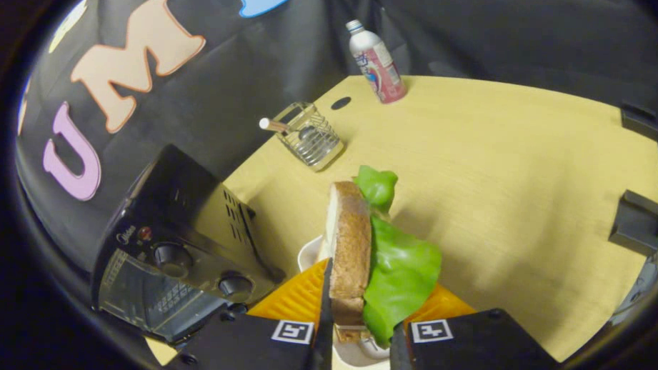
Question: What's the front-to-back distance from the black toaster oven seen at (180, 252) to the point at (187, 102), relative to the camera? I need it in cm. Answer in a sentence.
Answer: It's 33.8 cm farther away.

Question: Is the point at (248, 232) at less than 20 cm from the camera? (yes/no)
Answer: No.

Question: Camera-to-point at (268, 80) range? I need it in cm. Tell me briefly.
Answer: 57.6 cm from the camera.

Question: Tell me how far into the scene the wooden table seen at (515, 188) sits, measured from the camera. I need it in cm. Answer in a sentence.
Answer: The camera is 17.5 cm from the wooden table seen at (515, 188).

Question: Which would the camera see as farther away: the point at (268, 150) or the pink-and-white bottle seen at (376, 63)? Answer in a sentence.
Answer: The point at (268, 150) is the farther one.

